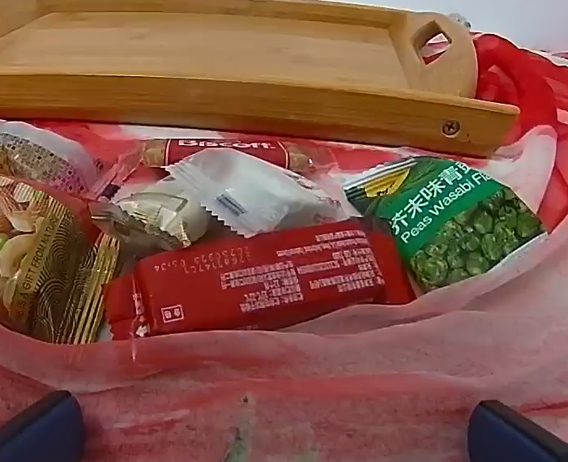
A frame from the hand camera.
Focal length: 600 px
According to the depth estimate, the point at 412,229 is 194 mm from the camera.
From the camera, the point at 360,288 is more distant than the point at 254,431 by 28 mm.
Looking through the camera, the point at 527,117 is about 303 mm away.
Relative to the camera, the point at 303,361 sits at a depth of 152 mm.
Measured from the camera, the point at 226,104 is 267 mm away.
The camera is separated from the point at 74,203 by 179 mm.
